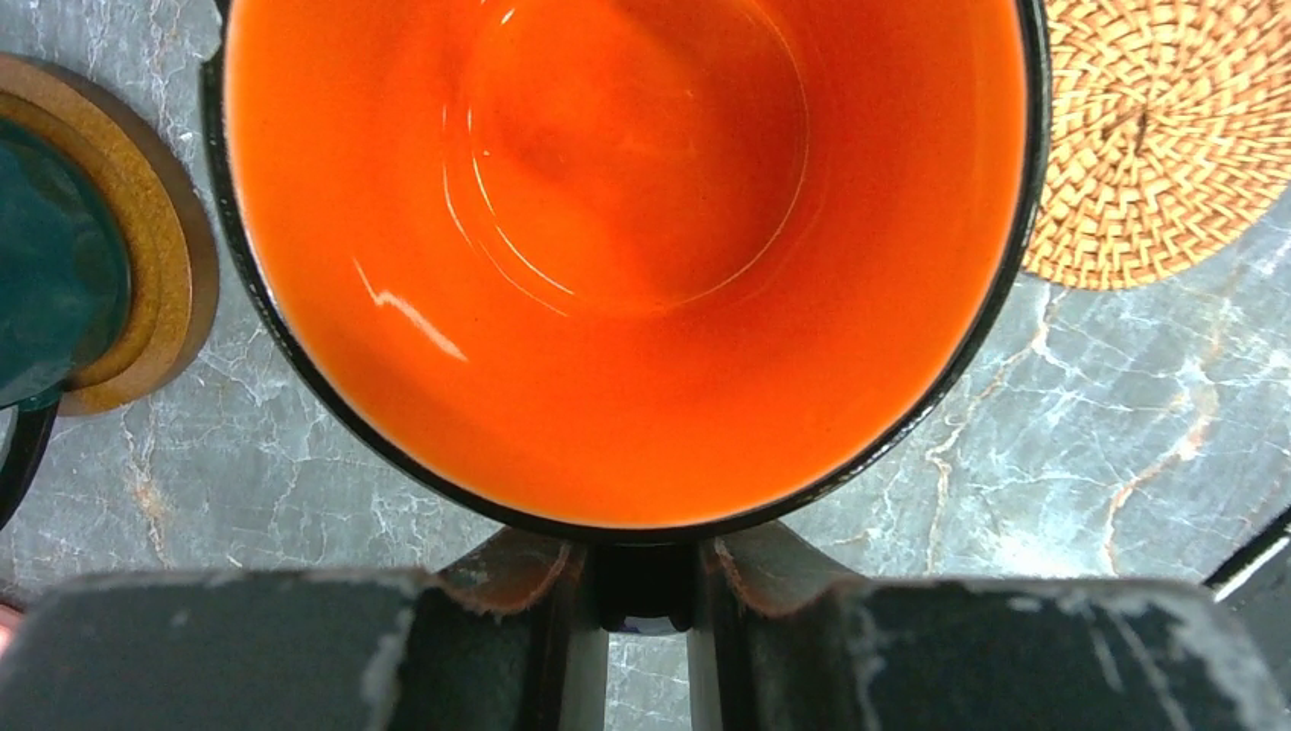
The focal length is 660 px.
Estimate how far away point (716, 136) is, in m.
0.148
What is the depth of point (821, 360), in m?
0.104
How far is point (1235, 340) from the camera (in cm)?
20.4
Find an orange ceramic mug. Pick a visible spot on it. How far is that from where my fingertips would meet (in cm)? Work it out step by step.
Where the fingertips would meet: pixel (647, 450), depth ≈ 14.9 cm
Orange ceramic mug: pixel (624, 227), depth ≈ 15.0 cm
Forward = object depth − fingertip depth = 15.0 − 14.9 = 0.1 cm
Right of the fingertips ≈ -0.5 cm
Down from the fingertips ≈ -5.1 cm
Total distance = √(forward² + right² + down²) = √(0.1² + (-0.5)² + (-5.1)²) = 5.1 cm
